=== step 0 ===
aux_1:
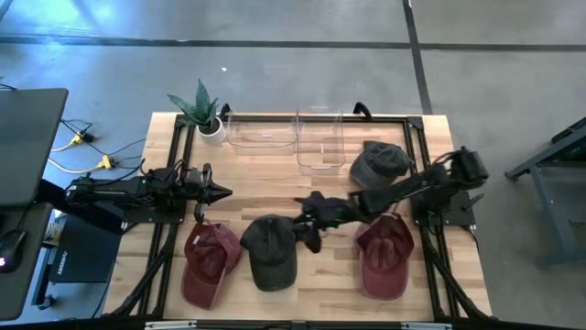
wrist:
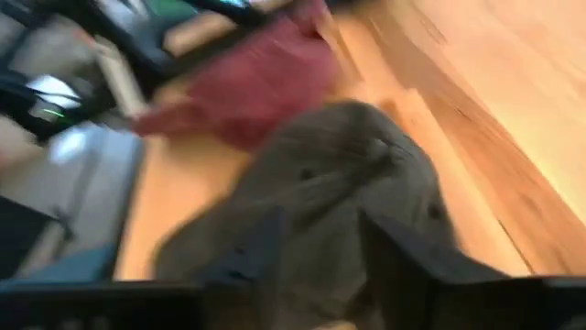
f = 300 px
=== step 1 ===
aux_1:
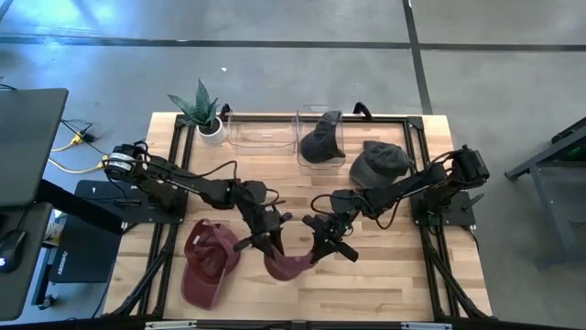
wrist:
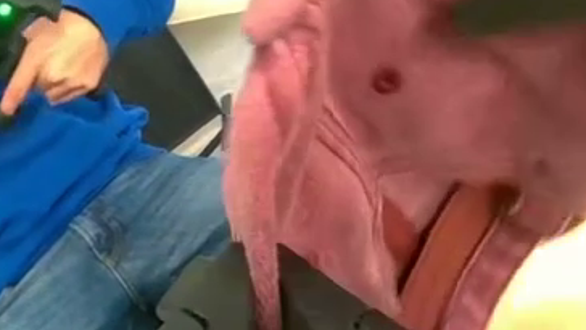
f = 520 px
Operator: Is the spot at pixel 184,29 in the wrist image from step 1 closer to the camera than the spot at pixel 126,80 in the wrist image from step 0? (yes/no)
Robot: No
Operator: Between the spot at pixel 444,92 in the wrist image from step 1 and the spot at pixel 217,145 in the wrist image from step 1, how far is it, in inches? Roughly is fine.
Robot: 90 in
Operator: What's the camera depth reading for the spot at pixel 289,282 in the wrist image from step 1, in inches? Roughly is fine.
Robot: 3 in
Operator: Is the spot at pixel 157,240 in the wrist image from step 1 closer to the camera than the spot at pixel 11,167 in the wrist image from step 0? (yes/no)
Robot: Yes
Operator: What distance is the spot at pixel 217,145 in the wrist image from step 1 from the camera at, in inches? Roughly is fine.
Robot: 95 in
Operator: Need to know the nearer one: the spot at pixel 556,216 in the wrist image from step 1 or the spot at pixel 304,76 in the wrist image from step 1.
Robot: The spot at pixel 304,76 in the wrist image from step 1
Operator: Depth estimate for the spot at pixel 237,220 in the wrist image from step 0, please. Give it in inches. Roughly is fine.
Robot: 10 in
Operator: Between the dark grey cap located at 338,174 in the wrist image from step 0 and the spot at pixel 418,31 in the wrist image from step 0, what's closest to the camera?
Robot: The dark grey cap located at 338,174 in the wrist image from step 0
